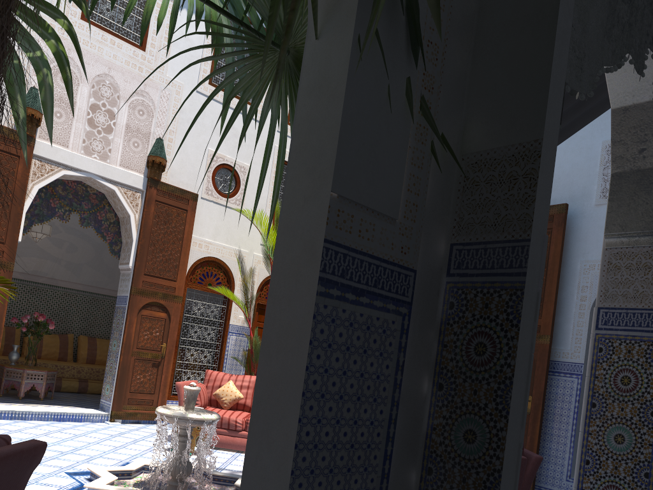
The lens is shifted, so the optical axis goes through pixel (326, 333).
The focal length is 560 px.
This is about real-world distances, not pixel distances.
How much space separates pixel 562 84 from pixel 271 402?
1.06 m

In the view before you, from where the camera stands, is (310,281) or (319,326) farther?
(319,326)

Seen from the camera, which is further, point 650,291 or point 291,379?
point 650,291

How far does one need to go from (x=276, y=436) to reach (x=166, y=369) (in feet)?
16.9

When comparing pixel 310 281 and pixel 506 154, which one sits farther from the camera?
pixel 506 154

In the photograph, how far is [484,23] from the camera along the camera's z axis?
1.60 metres

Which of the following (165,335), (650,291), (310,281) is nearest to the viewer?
(310,281)

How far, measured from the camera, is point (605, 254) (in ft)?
7.64

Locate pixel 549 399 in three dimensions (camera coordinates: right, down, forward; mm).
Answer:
(1889, 557, 4736)

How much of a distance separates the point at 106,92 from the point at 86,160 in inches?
28.3

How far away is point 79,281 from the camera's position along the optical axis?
24.9ft

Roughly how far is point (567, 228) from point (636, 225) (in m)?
2.78

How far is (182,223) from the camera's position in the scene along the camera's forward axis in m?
5.99

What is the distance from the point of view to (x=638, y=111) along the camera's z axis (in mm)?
2213

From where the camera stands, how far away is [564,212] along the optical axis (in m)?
4.74

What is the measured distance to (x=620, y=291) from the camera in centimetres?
226

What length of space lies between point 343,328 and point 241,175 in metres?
5.62

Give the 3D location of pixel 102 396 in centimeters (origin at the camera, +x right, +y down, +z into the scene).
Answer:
(-233, 66, 582)

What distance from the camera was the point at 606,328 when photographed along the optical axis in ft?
7.48

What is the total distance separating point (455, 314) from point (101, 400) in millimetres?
5110

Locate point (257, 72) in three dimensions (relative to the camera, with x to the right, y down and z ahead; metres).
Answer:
(-0.23, -0.86, 1.83)

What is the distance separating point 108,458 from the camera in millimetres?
4078

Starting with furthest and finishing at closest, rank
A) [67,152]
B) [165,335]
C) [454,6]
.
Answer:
[165,335] → [67,152] → [454,6]
